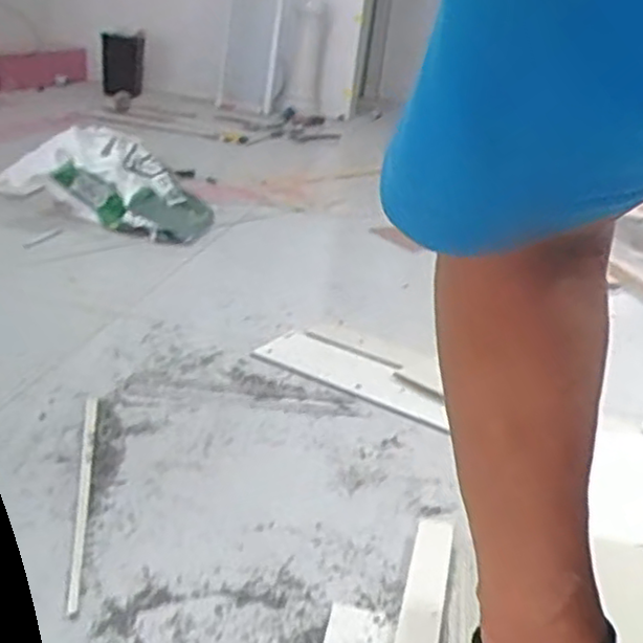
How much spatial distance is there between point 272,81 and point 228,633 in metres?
2.269

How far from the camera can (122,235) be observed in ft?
4.668

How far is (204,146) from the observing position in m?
2.166

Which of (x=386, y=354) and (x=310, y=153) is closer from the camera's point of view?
(x=386, y=354)

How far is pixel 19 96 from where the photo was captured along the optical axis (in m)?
1.867

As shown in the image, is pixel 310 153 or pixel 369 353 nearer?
pixel 369 353

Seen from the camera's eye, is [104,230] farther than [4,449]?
Yes

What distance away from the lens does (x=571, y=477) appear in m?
0.327

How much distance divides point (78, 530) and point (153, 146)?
151.9 centimetres

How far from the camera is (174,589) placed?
706 millimetres

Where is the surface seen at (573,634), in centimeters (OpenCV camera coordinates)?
(11.5, 14.3, 33.6)

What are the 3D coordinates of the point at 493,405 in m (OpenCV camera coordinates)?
(0.075, 0.037, 0.321)

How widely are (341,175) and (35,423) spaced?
1508 mm

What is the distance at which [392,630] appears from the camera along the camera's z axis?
69.8 cm

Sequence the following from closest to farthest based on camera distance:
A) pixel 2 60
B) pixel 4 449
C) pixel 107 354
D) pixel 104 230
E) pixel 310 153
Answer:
pixel 4 449, pixel 107 354, pixel 104 230, pixel 2 60, pixel 310 153

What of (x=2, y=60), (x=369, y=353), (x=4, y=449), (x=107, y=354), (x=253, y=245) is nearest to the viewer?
(x=4, y=449)

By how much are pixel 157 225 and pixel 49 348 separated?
0.478 meters

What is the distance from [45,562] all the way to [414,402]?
583 mm

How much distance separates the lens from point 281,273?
4.815ft

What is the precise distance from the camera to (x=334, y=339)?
1.242 meters

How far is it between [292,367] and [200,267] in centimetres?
36.1

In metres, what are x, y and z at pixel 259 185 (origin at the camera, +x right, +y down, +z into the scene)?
(-0.161, -0.351, 1.909)

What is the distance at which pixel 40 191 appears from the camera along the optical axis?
143.1cm
